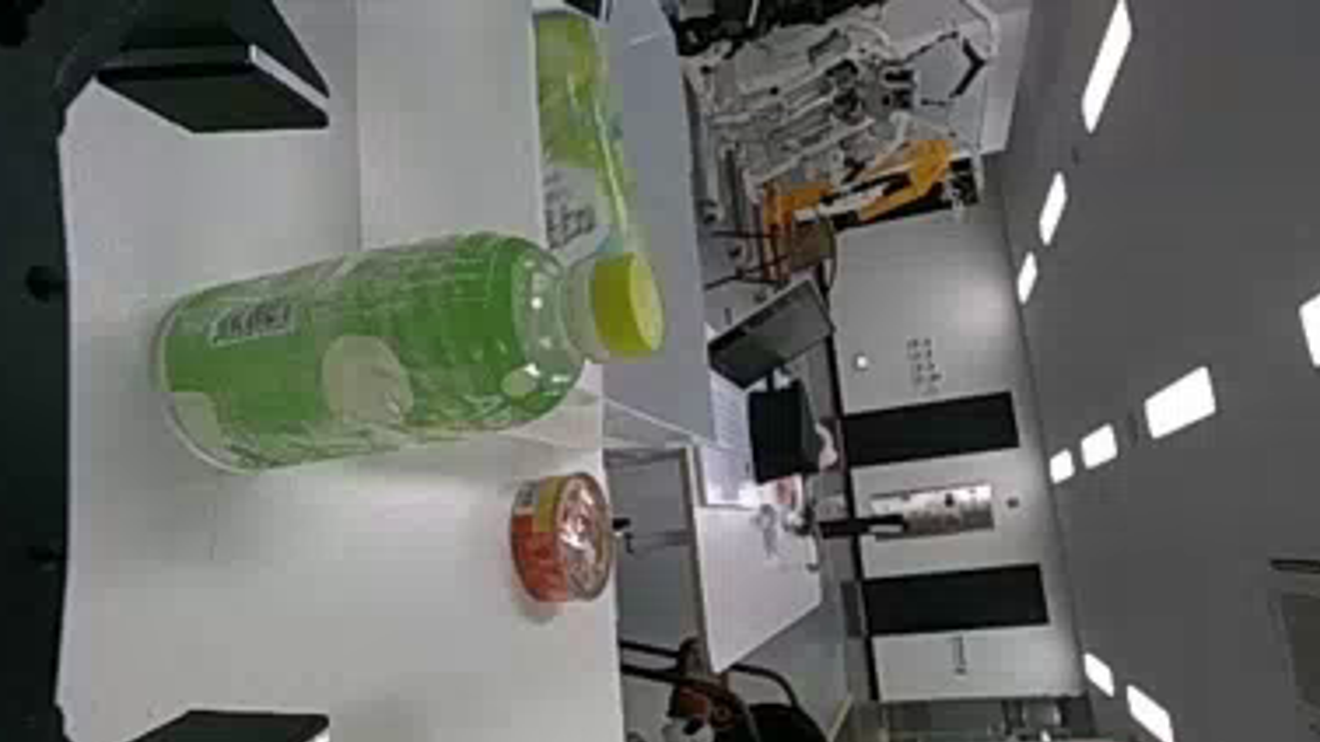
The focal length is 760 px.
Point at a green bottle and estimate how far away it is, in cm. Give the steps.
Pixel: (390, 348)
Opposite edges: (393, 251), (429, 443)
Apparent span = √((429 - 393)² + (443 - 251)²) = 195 px
Actual span ≈ 5.8 cm
Distance = focal length · actual span / apparent span = 760 · 5.8 / 195 = 22.6 cm
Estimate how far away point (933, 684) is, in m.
8.123
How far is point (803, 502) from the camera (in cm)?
196.4
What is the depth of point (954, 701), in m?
8.106
